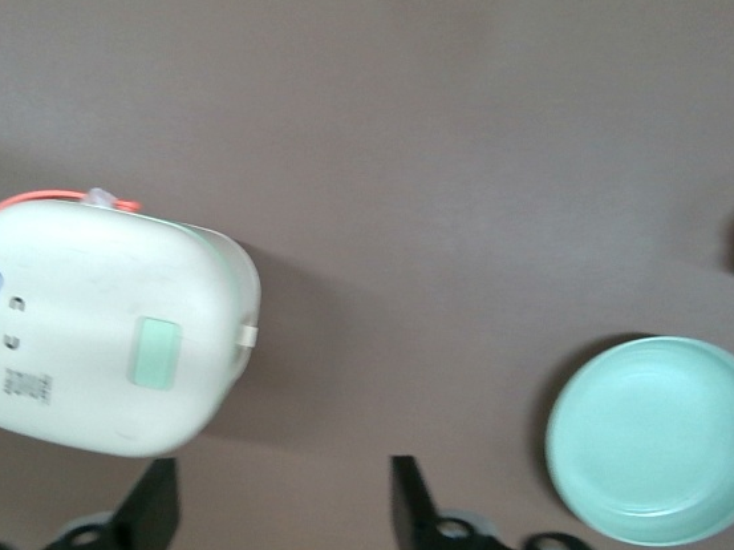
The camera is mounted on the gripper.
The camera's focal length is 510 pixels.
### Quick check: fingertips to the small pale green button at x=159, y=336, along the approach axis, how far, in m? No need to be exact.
0.17 m

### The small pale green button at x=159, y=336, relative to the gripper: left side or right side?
left

